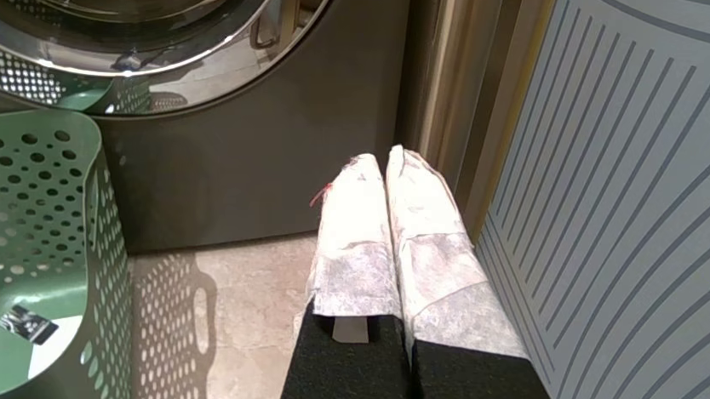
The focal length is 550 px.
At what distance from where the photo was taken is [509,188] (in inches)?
14.52

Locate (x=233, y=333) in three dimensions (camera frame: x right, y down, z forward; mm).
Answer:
(-178, 197, 806)

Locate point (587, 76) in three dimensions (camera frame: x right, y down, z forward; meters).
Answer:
(0.113, -0.060, 0.268)

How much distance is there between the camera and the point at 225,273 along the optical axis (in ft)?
2.871

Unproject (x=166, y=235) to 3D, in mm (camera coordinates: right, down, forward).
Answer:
(-296, 56, 858)

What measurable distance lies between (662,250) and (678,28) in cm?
8.9

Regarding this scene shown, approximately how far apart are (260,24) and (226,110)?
13.4 centimetres

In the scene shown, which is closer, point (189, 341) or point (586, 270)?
point (586, 270)

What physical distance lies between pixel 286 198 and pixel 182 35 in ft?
1.000

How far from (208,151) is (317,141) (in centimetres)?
15.1

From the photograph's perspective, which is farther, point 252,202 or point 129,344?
point 252,202

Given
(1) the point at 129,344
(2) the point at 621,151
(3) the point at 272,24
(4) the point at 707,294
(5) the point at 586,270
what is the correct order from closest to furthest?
1. (4) the point at 707,294
2. (2) the point at 621,151
3. (5) the point at 586,270
4. (3) the point at 272,24
5. (1) the point at 129,344

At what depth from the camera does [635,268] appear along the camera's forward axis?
0.250 m

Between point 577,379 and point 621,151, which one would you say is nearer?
point 621,151

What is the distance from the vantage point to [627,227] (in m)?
0.252

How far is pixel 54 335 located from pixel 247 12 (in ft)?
1.786

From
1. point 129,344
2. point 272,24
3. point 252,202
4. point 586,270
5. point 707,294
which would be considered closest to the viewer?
point 707,294

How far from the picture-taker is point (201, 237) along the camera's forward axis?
87.1 cm

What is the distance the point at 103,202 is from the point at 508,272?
0.470 m

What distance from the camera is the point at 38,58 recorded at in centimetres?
59.2

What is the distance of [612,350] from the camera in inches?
10.80

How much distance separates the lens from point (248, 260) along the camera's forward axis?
0.893m

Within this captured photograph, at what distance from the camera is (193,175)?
2.543 feet
